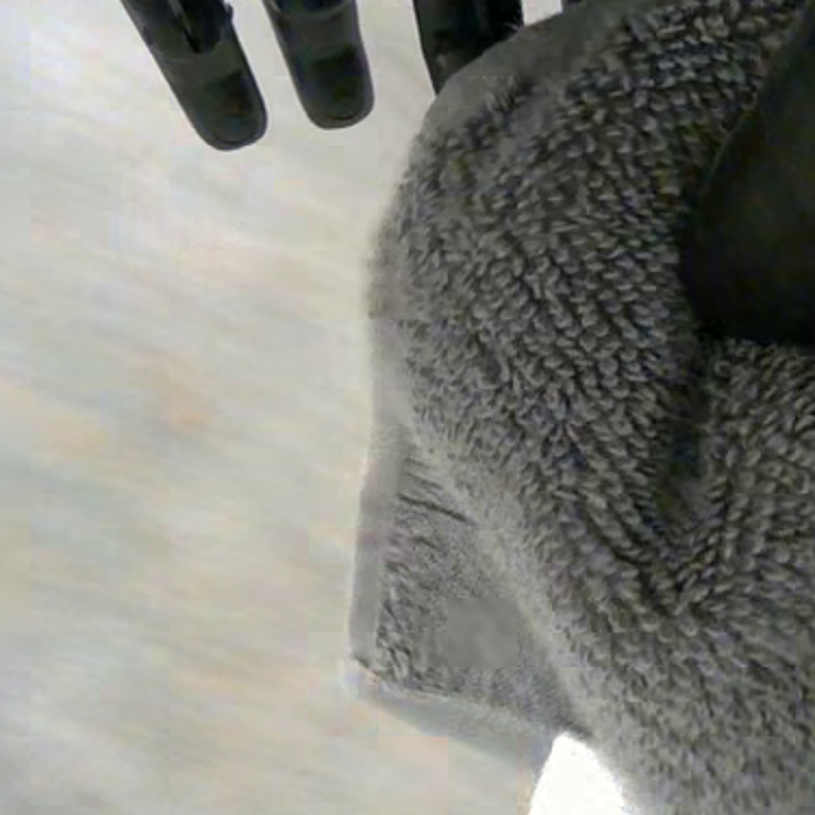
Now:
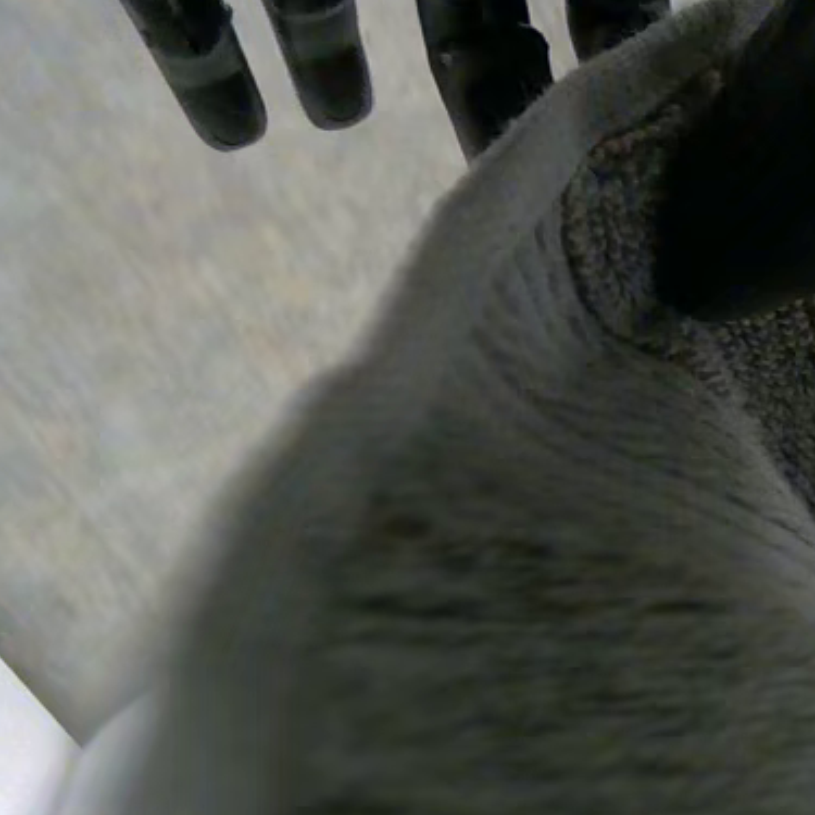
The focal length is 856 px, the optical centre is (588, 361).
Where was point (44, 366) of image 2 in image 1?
out of view
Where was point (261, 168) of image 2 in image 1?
[350, 543]
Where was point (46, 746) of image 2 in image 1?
out of view
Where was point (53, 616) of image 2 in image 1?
out of view
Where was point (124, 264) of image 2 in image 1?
[242, 697]
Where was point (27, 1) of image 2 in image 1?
[78, 468]
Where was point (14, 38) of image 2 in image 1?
[75, 510]
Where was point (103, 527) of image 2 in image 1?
out of view
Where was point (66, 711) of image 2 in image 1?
out of view
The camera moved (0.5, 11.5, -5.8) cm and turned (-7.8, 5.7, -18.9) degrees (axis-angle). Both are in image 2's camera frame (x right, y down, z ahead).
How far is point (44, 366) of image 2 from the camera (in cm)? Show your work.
Match in image 1: out of view, so can't triangulate
Depth ≈ 56.4 cm
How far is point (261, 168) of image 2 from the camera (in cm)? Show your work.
Match in image 1: (350, 543)
Lens distortion: small
Corrected for the turn = (350, 543) rotated by (7.8, -5.7, 18.9) degrees = (232, 328)
Parallax in y = 328 - 168 = 160 px
Pixels from centre = 328 - 361 = -33 px
Depth = (focal length × move down - pixels from centre × move ahead) / parallax = (856 × 11.5 - (-33) × (-5.8)) / 160 = (9844 - 191.4) / 160 = 9652.6 / 160 = 60.3 cm
